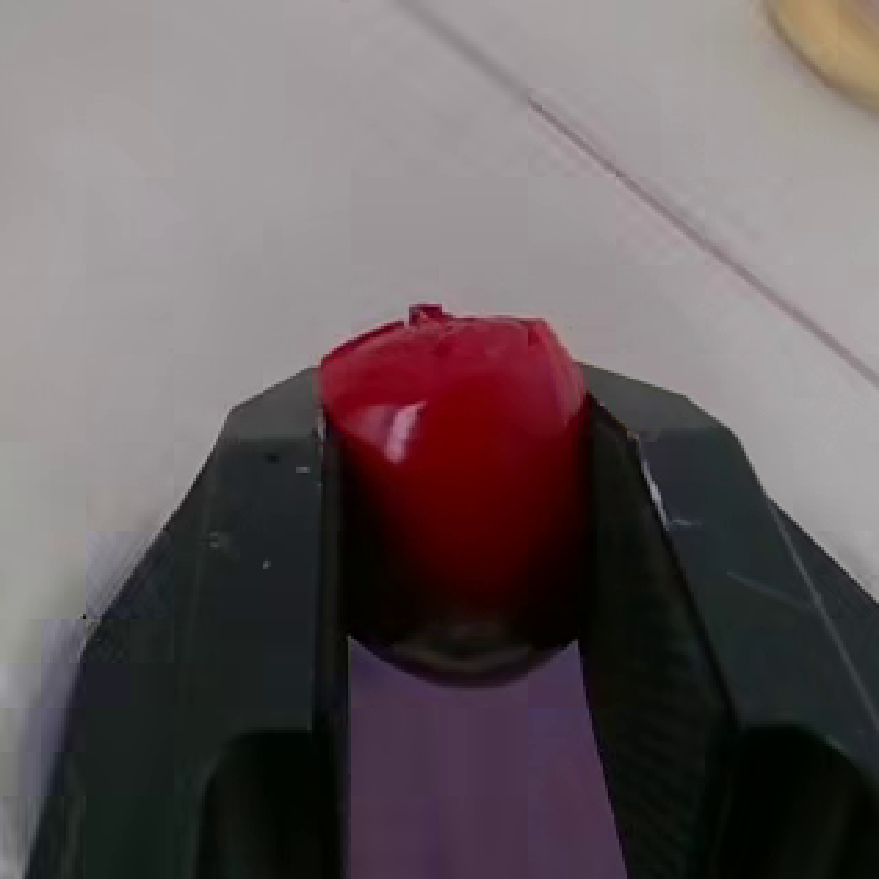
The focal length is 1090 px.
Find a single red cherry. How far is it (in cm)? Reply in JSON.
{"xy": [454, 449], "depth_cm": 7.8}
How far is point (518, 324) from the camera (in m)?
0.085
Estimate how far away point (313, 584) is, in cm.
6.3
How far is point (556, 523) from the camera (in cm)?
8.1
